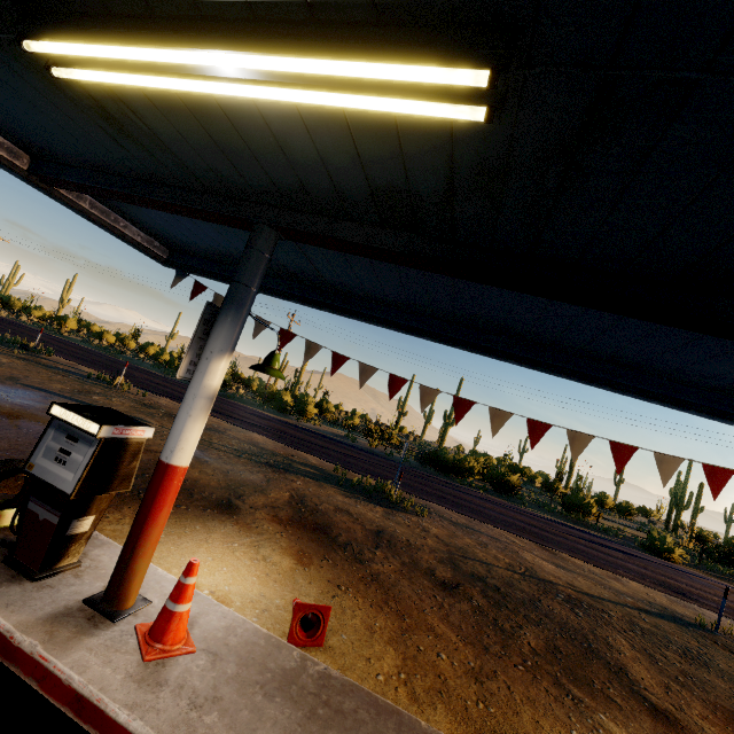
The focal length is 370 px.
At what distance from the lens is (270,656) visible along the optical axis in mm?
3443

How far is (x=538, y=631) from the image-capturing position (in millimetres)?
6082

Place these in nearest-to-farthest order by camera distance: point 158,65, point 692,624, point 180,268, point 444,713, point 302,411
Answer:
point 158,65
point 444,713
point 180,268
point 692,624
point 302,411

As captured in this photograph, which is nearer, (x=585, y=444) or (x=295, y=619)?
(x=295, y=619)

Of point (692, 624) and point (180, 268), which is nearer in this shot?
point (180, 268)

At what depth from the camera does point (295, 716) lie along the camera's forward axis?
2.91m

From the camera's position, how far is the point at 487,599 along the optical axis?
263 inches

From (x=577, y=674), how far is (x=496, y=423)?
3.81 m

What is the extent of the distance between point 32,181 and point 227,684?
6204 millimetres

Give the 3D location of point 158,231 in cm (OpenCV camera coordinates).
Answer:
(-343, -224, 605)

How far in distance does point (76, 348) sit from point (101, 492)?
28850mm

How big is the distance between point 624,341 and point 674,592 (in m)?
12.2

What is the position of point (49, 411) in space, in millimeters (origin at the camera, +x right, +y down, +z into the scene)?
(-3071, 428, 3555)

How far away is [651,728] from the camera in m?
4.59

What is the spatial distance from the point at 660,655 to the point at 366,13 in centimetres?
998

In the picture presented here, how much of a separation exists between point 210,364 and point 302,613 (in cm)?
289

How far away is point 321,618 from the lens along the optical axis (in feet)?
13.5

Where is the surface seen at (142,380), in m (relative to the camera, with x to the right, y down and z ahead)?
(-12.21, 0.72, 19.98)

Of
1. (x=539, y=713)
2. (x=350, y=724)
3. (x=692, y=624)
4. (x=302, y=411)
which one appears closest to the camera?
(x=350, y=724)

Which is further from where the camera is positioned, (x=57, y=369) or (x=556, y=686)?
(x=57, y=369)

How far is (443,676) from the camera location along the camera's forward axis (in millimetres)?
4277

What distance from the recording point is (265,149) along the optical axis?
2855 mm

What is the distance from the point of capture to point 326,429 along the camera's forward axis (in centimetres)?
2653
